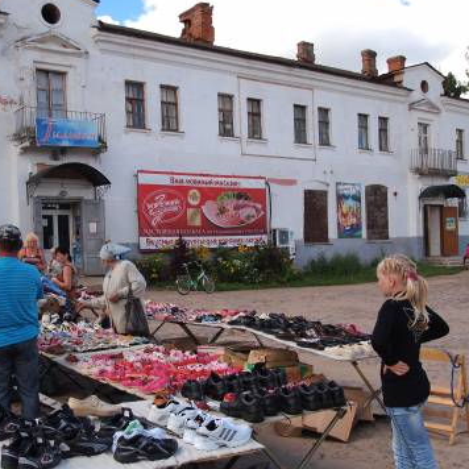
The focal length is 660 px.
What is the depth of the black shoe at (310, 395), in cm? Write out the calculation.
Edges: (311, 383), (311, 410)
Real span parallel to the image plane ≈ 19.0 cm
Span in pixels = 410 - 383 = 27 px
Distance from the camera = focal length * real span / span in pixels = 660 * 19.0 / 27 = 464.4 cm
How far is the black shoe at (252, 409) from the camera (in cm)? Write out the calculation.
Edges: (252, 391), (252, 423)
Real span parallel to the image plane ≈ 20.7 cm
Span in pixels = 423 - 391 = 32 px
Distance from the camera = focal length * real span / span in pixels = 660 * 20.7 / 32 = 426.9 cm
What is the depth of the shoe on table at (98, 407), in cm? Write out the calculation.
Edges: (68, 406), (121, 406)
Real span parallel to the image plane ≈ 37.6 cm
Span in pixels = 121 - 68 = 53 px
Distance from the camera = focal length * real span / span in pixels = 660 * 37.6 / 53 = 468.2 cm
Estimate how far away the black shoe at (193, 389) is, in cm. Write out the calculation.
Edges: (180, 391), (203, 391)
Real span parallel to the image plane ≈ 17.1 cm
Span in pixels = 203 - 180 = 23 px
Distance from the camera = focal length * real span / span in pixels = 660 * 17.1 / 23 = 490.7 cm
